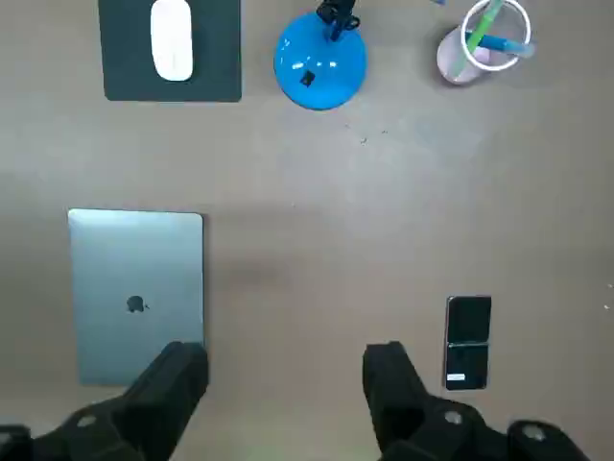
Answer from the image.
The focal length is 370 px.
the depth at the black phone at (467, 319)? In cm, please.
62.8 cm.
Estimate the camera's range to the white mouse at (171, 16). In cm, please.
52.2 cm.
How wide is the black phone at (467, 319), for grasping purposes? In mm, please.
77 mm.
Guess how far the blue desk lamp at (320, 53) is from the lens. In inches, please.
21.6 in.
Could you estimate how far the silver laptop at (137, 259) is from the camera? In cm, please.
59.0 cm.
